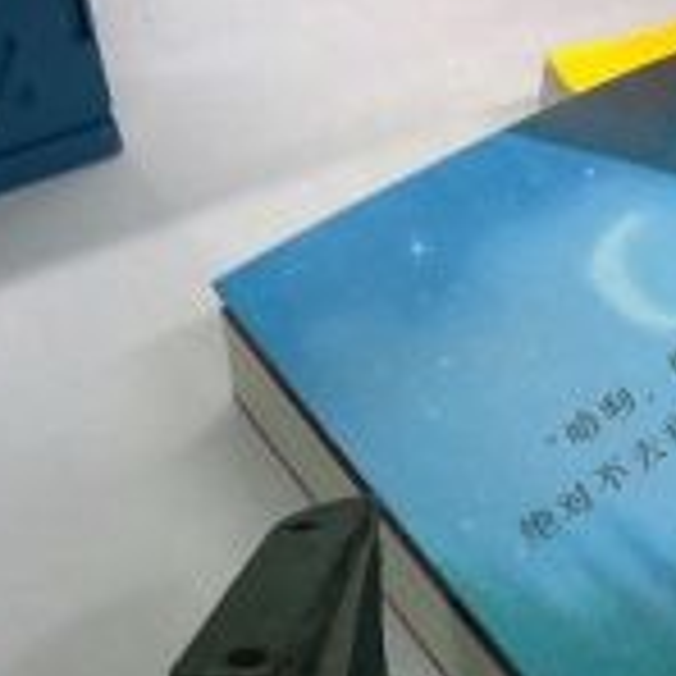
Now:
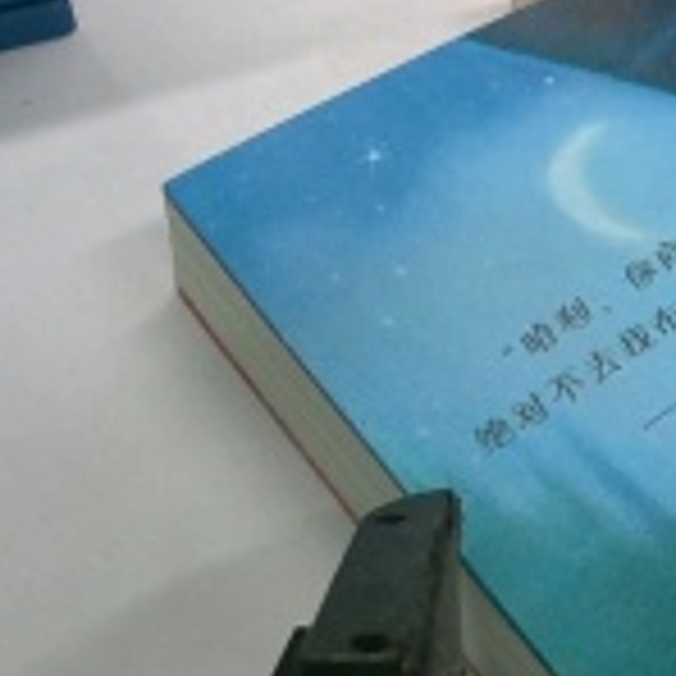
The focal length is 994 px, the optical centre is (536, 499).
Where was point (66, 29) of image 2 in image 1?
[114, 150]
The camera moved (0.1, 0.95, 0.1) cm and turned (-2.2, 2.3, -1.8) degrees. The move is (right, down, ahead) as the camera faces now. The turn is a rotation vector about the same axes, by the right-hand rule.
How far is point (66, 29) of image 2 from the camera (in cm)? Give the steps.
Same point in image 1: (114, 150)
Lens distortion: small
Corrected for the turn = (114, 150) rotated by (2.2, -2.3, 1.8) degrees = (72, 85)
Shift in y = 85 − 29 = 56 px
Pixels from centre = 85 − 499 = -414 px
Depth = (focal length × move down − pixels from centre × move ahead) ÷ shift = (994 × 0.95 − (-414) × 0.1) ÷ 56 = (944.3 − (-41.4)) ÷ 56 = 985.7 ÷ 56 = 17.6 cm
